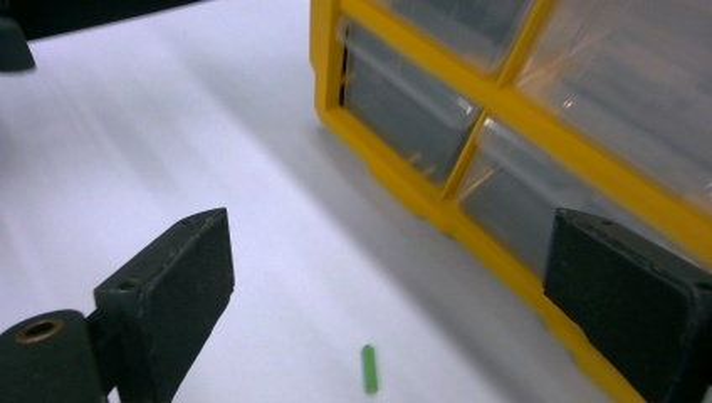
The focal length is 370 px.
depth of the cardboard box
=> no cardboard box in this image
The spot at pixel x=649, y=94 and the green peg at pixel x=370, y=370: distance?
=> ~18.5 cm
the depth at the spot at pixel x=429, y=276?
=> ~24.8 cm
